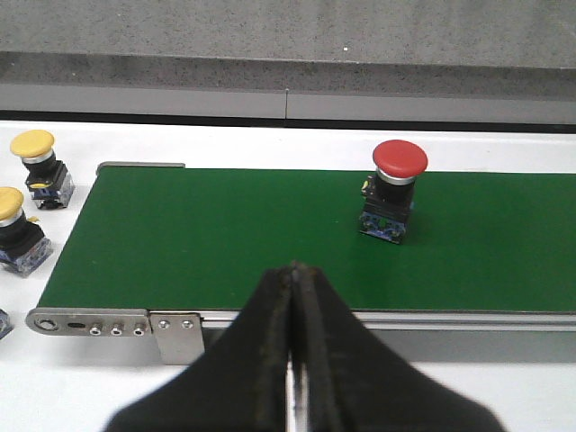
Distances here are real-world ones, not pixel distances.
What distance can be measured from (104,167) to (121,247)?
10.1cm

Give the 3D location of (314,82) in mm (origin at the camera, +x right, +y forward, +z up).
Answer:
(31, 530, 136)

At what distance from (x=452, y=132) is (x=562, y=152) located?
0.434 ft

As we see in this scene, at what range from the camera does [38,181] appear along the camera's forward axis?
1.415ft

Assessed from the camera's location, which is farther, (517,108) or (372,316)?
(517,108)

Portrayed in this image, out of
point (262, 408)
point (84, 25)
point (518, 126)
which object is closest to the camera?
point (262, 408)

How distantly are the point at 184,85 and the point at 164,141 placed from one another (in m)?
0.074

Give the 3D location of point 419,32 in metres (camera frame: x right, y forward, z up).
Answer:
(0.169, 0.572, 0.210)

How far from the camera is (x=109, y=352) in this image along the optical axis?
1.141 feet

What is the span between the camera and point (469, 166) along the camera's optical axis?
1.728 feet

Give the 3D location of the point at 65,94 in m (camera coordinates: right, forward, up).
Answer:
(-0.275, 0.548, 0.126)

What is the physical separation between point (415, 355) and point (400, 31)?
0.408 metres

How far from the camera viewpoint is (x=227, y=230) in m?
0.353

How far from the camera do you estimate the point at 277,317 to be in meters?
0.088

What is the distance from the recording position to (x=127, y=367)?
33.9 cm

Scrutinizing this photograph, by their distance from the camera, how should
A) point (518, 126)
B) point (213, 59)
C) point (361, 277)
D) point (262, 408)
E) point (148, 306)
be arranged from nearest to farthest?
point (262, 408), point (148, 306), point (361, 277), point (213, 59), point (518, 126)

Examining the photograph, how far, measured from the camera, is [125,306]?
0.299 metres

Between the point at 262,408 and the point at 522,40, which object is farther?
the point at 522,40

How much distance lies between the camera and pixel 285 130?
1.877 ft

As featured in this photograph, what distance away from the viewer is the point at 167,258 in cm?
33.0

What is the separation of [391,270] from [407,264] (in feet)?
0.048

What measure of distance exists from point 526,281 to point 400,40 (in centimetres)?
34.5
